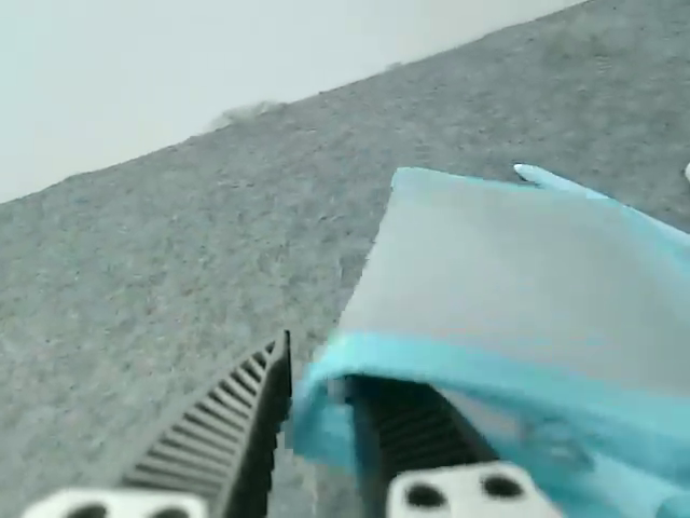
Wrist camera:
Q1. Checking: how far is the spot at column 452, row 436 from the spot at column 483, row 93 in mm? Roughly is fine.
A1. ~355 millimetres

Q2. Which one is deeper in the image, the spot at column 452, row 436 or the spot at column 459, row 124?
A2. the spot at column 459, row 124

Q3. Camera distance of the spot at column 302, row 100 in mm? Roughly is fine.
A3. ~446 millimetres

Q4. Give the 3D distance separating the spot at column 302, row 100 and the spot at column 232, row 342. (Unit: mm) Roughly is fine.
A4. ~263 millimetres

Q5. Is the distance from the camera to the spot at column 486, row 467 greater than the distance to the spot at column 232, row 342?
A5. no

